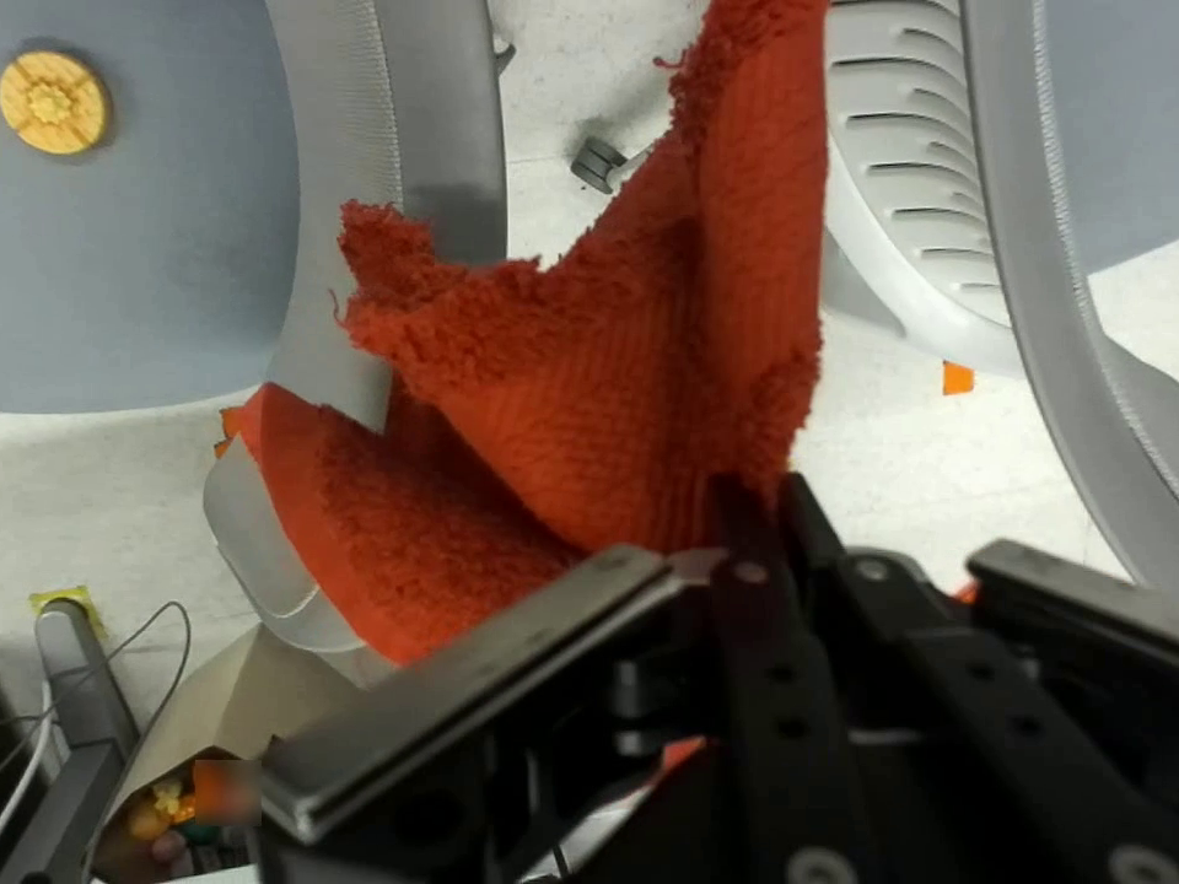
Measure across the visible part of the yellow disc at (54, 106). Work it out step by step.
Real span: about 7.1 cm
Opposite edges: (54, 53), (54, 152)
Span in pixels = 152 - 53 = 99 px
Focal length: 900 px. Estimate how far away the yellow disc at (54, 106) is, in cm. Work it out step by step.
Distance = focal length * real span / span in pixels = 900 * 7.1 / 99 = 64.5 cm
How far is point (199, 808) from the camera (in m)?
1.24
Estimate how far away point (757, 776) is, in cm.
8.1
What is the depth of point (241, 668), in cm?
126.9
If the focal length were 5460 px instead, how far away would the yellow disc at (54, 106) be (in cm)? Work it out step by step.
Distance = focal length * real span / span in pixels = 5460 * 7.1 / 99 = 391.6 cm
